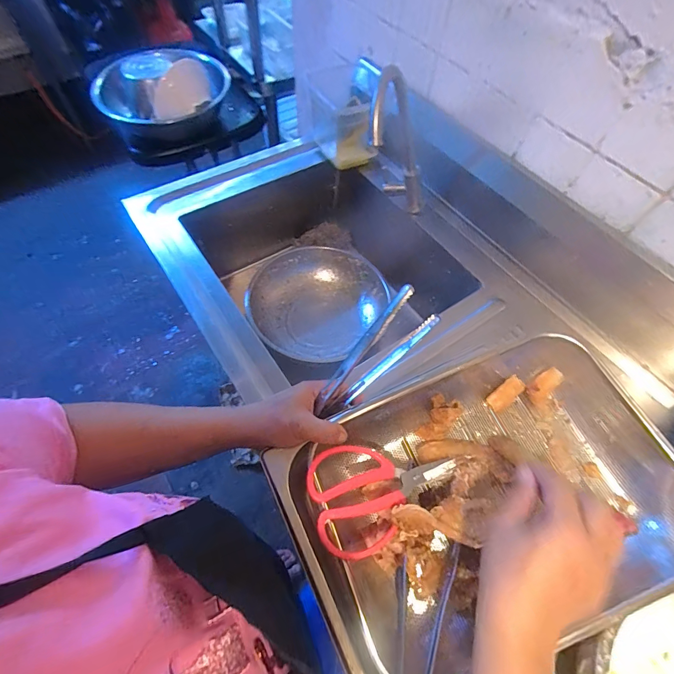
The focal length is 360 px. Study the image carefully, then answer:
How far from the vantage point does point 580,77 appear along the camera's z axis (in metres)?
0.501

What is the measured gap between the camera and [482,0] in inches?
21.72

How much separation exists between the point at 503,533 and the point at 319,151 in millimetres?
835

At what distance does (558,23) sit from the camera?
19.36 inches

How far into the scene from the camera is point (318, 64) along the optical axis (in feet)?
3.381

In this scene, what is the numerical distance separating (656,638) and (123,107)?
1.547m

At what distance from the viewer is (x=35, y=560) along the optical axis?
0.179 meters

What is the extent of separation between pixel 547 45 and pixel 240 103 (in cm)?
83.9

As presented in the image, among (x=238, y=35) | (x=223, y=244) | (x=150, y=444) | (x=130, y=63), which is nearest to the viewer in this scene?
(x=150, y=444)

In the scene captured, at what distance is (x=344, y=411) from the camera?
0.424m

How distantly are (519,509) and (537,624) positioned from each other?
0.234 feet

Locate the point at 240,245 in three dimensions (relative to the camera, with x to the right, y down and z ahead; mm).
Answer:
(-230, -218, 859)

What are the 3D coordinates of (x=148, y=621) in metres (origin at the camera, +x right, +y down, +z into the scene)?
(-0.100, 0.150, 0.190)

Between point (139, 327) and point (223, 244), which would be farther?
point (139, 327)

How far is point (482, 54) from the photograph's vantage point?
0.591 metres

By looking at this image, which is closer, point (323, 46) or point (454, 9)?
point (454, 9)

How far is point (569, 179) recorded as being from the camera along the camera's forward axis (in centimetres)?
57.5

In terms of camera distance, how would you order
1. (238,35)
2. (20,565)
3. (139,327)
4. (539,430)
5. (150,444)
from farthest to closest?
(139,327) > (238,35) > (539,430) > (150,444) > (20,565)

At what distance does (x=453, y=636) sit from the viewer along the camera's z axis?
0.345m

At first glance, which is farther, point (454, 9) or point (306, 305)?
point (306, 305)

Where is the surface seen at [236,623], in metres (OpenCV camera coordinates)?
(-0.065, 0.184, 0.230)

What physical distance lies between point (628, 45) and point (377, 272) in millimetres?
518

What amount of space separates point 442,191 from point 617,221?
12.44 inches
